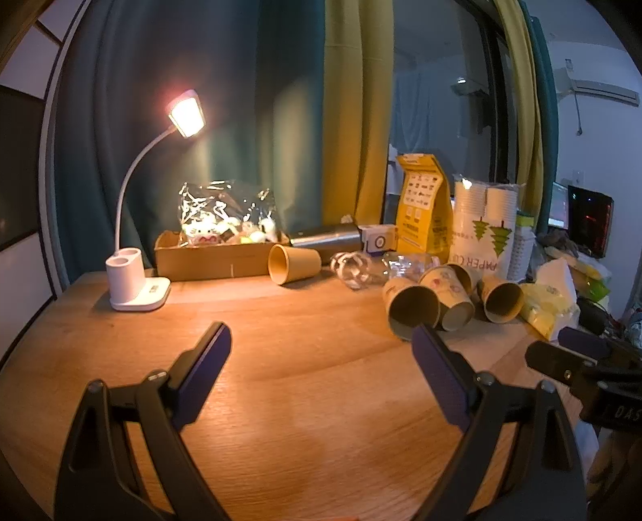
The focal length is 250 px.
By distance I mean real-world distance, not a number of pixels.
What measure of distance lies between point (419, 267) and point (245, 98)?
0.51 m

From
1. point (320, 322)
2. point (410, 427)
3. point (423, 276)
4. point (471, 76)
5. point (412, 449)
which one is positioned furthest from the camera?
point (471, 76)

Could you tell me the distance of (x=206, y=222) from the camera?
41.2cm

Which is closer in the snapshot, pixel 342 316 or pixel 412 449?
pixel 412 449

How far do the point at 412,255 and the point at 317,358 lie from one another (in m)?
0.28

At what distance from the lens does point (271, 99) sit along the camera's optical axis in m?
0.45

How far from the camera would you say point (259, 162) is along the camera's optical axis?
1.729 ft

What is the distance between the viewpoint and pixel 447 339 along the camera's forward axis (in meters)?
0.29

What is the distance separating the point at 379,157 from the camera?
0.54 m

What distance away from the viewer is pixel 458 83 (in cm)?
109.1

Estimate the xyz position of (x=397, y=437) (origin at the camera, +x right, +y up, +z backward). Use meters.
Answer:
(0.062, -0.144, -0.158)

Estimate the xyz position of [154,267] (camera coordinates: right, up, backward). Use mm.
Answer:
(-355, -14, -444)

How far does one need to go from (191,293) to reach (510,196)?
61.1 cm

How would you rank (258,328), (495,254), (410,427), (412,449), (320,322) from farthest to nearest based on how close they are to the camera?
(495,254), (320,322), (258,328), (410,427), (412,449)

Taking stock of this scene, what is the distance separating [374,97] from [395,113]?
4.510ft

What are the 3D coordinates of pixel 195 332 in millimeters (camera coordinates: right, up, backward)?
(-157, -90, -273)

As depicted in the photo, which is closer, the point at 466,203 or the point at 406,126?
the point at 466,203

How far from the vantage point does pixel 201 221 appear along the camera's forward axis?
40.8 cm

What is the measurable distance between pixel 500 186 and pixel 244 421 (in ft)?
1.81

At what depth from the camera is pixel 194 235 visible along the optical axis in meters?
0.38

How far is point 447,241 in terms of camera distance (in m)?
0.52

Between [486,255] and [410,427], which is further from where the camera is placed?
[486,255]

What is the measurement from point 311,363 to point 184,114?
1.169 feet
